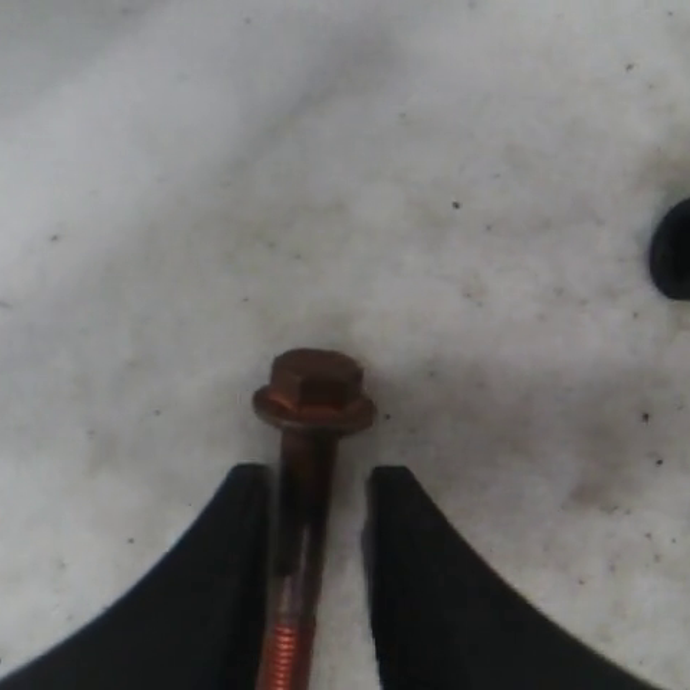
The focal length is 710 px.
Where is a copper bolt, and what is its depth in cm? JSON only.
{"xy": [314, 398], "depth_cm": 11.2}
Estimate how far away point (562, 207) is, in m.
0.127
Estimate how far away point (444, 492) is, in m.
0.134
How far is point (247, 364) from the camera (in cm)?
12.6
